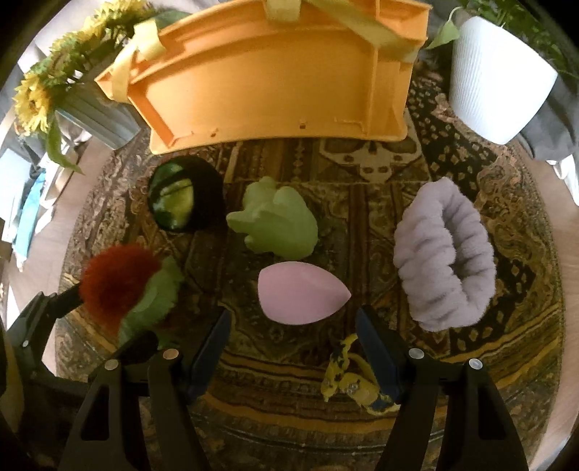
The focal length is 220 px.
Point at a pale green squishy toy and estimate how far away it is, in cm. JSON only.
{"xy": [277, 221], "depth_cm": 12.5}
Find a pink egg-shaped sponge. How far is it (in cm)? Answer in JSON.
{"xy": [300, 294], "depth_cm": 12.0}
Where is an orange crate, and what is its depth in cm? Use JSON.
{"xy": [275, 83], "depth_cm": 14.7}
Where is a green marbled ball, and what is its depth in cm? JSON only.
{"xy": [174, 205], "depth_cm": 13.7}
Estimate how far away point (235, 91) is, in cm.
15.6
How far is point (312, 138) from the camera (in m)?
0.198
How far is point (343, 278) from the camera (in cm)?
15.0
